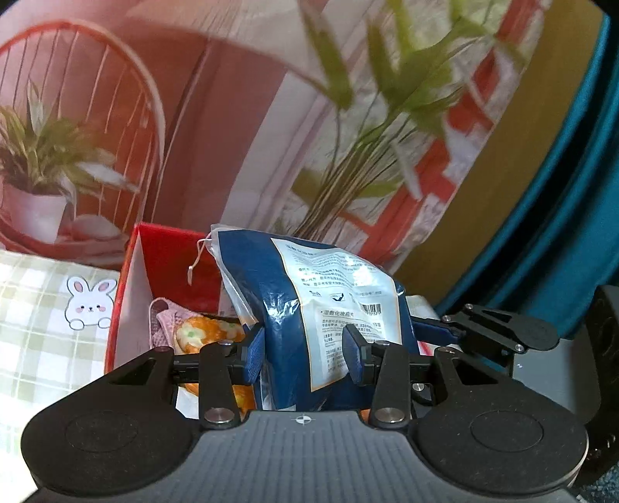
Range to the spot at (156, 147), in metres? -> 0.325 metres
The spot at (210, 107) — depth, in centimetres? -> 31.6 centimetres
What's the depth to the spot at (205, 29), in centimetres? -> 24.1 centimetres
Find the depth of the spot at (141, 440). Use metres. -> 0.046 metres
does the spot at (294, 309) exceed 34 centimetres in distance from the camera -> No
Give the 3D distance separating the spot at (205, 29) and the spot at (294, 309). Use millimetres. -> 329 millimetres
